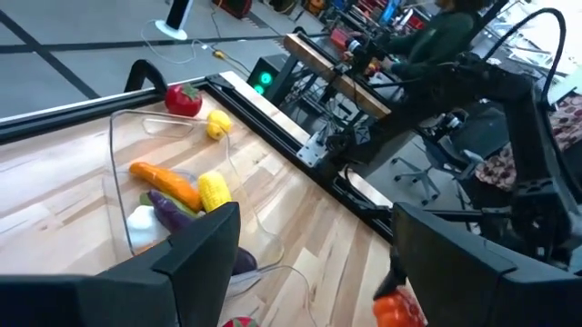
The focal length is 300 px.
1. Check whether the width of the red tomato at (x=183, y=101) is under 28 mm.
no
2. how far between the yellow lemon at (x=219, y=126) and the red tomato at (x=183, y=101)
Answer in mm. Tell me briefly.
The distance from the yellow lemon at (x=219, y=126) to the red tomato at (x=183, y=101) is 83 mm.
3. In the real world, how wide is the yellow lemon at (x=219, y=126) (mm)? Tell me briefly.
The real width of the yellow lemon at (x=219, y=126) is roughly 47 mm.
